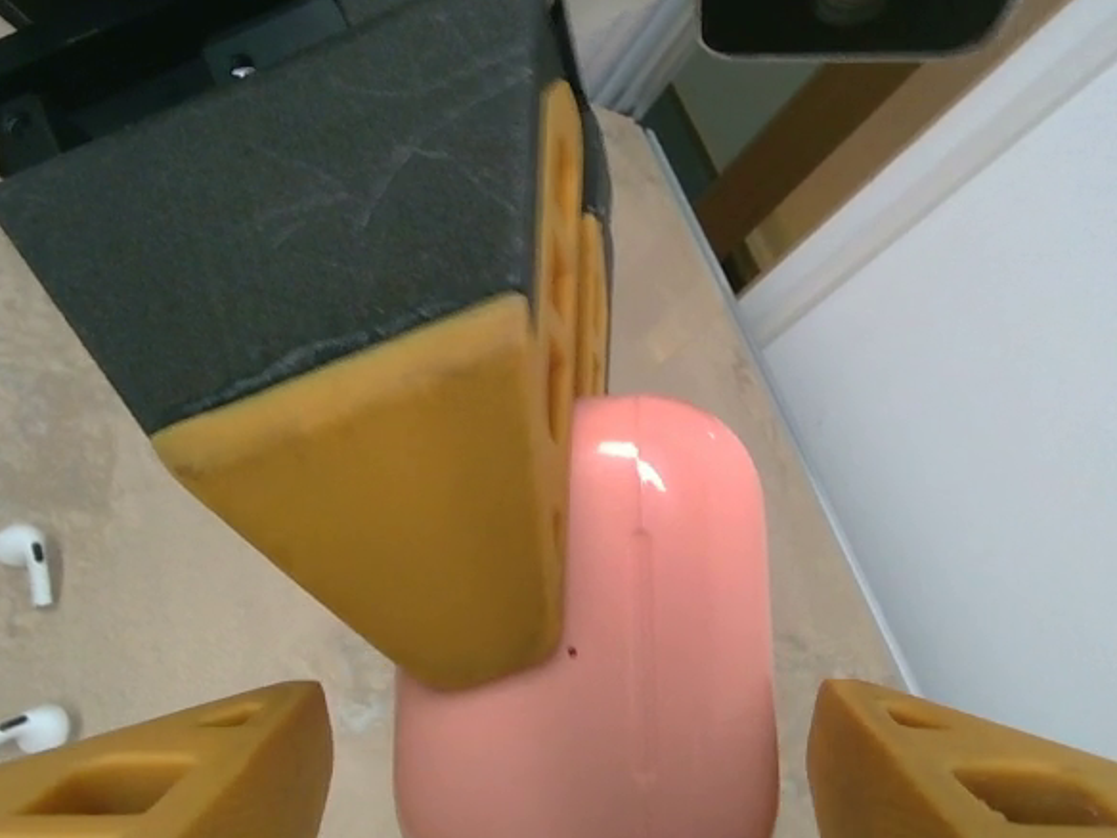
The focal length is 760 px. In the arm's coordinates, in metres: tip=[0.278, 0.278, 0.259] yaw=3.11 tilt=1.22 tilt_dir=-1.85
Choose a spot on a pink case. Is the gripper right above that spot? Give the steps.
Pink case: pixel (605, 775)
Spot straight below the gripper: (571, 716)
Offset right in the image: about -0.003 m
Offset up in the image: about -0.010 m
Image right, in the arm's axes = (cos(yaw), sin(yaw)) = (cos(3.11), sin(3.11)) = (-1.000, 0.032)
Image up, in the arm's axes = (-sin(yaw), cos(yaw)) = (-0.032, -1.000)
Move = offset right * image right + offset up * image up = -0.003 * (-1.000, 0.032) + (-0.010) * (-0.032, -1.000) = (0.003, 0.010) m
Target = tip + move = (0.278, 0.278) + (0.003, 0.010) = (0.281, 0.288) m
Distance to move = sqrt(0.003^2 + 0.010^2) = 0.010 m
Lined up (within 0.02 m)? 0.010 < 0.02, so yes
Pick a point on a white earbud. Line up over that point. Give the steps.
White earbud: pixel (20, 546)
Spot straight below the gripper: (571, 716)
Offset right in the image: about -0.087 m
Offset up in the image: about 0.108 m
Image right, in the arm's axes = (cos(yaw), sin(yaw)) = (cos(3.11), sin(3.11)) = (-1.000, 0.032)
Image up, in the arm's axes = (-sin(yaw), cos(yaw)) = (-0.032, -1.000)
Move = offset right * image right + offset up * image up = -0.087 * (-1.000, 0.032) + 0.108 * (-0.032, -1.000) = (0.084, -0.111) m
Target = tip + move = (0.278, 0.278) + (0.084, -0.111) = (0.362, 0.167) m
Distance to move = sqrt(0.084^2 + (-0.111)^2) = 0.139 m
Lined up before moving (within 0.02 m)? 0.139 >= 0.02, so no
